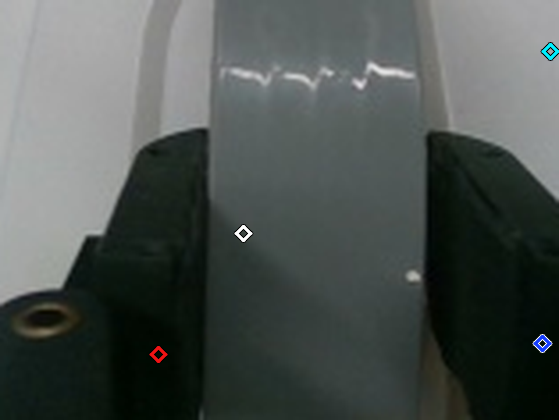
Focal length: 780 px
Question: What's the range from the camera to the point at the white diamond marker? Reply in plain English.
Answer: As far as I can tell, the point at the white diamond marker is 8.2 cm from the camera.

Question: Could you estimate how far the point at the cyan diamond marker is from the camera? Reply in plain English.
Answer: From the lens, the point at the cyan diamond marker is about 12.8 cm away.

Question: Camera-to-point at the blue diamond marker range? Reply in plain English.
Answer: The distance between the lens and the point at the blue diamond marker is 7.1 cm.

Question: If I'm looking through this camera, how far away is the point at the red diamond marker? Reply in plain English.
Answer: The distance between the lens and the point at the red diamond marker is 7.2 cm.

